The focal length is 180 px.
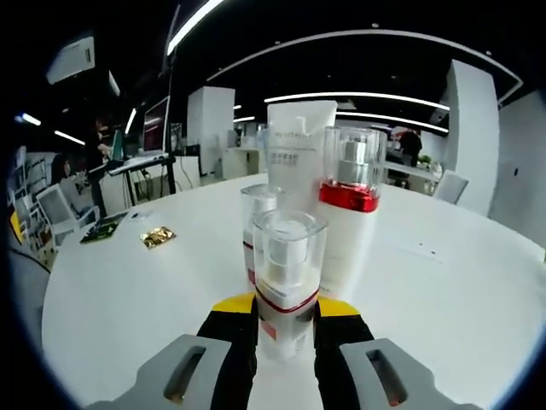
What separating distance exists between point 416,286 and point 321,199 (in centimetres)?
20.0

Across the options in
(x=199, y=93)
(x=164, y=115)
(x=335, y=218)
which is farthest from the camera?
(x=199, y=93)

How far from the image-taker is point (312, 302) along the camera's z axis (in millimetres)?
88

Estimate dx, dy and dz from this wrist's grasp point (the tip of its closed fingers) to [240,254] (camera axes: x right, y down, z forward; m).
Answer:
(-0.076, 0.004, 0.125)

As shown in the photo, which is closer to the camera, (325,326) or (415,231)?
(325,326)

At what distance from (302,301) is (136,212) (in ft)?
1.70

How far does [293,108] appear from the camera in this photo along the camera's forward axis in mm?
119

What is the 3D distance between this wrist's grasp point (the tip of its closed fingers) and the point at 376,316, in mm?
103

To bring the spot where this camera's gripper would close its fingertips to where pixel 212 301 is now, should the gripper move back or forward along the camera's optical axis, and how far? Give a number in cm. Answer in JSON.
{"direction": "forward", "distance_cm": 4.1}

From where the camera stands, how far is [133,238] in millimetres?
261

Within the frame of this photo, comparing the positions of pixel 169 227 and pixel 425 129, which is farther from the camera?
pixel 425 129

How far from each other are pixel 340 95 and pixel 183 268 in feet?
17.69

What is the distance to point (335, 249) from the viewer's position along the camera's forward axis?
0.11m

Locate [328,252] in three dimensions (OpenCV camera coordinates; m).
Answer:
(0.029, 0.025, 0.116)

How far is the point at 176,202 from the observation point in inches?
17.65

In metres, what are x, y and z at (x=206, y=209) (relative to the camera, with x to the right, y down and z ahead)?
(-0.191, -0.011, 0.411)

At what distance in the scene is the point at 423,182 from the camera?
10.081 feet

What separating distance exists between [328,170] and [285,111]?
2.29 inches

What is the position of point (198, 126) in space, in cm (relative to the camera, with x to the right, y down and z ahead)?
(-216.3, -218.7, 377.7)

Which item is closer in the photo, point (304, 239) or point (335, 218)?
point (304, 239)

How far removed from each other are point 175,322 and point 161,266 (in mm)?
106

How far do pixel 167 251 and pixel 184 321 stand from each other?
0.14 m

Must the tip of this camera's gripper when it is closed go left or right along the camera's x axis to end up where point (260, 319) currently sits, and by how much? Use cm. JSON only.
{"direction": "left", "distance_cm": 2.5}

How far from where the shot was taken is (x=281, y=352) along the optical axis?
0.313 feet

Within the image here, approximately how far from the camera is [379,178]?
0.332ft

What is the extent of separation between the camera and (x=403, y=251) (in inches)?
10.27

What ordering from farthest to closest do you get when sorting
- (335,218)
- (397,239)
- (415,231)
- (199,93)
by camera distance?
(199,93)
(415,231)
(397,239)
(335,218)
